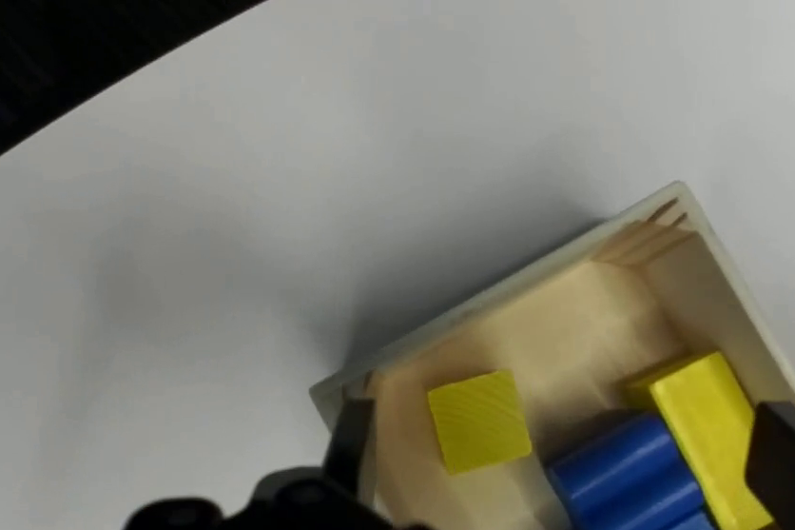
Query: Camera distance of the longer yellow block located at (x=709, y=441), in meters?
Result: About 0.235 meters.
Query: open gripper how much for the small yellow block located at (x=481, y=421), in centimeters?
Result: Maybe 3.1 centimeters.
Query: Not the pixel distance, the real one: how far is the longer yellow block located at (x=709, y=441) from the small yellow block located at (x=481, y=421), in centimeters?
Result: Around 7.7 centimeters.
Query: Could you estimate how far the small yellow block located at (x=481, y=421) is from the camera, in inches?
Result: 9.4 inches.
